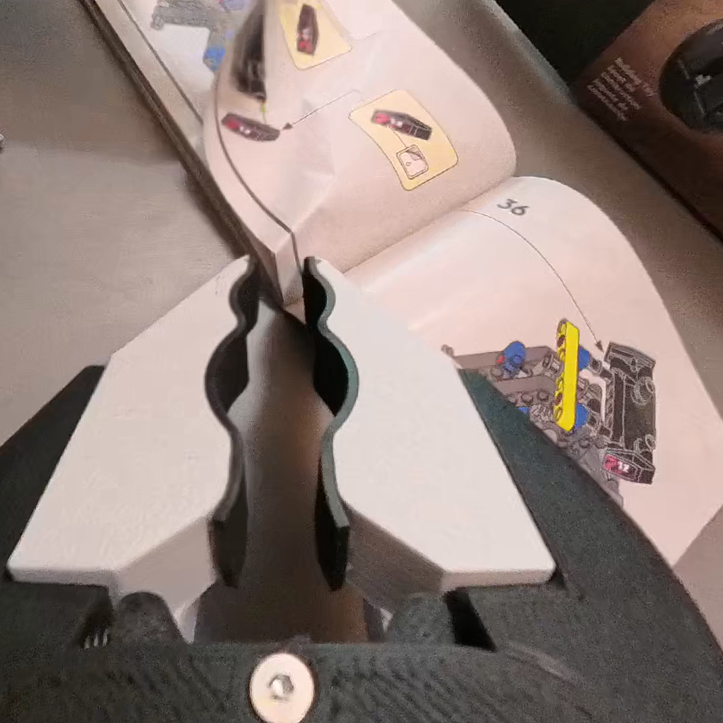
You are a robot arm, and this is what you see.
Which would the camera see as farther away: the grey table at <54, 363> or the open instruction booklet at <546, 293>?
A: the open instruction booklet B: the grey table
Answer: A
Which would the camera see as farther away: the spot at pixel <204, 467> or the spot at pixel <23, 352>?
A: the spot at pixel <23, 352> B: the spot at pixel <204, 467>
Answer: A
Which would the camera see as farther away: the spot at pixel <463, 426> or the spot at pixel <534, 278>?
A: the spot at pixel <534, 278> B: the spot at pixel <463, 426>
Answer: A
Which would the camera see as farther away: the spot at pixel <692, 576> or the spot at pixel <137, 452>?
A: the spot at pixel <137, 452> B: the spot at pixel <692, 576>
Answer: B
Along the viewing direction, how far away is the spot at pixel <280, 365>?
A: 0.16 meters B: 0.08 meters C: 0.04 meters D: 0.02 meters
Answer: A
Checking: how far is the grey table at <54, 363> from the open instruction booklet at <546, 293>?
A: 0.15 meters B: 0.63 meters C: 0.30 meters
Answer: A
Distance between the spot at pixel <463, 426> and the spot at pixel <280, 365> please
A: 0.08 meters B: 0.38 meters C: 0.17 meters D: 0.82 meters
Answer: A
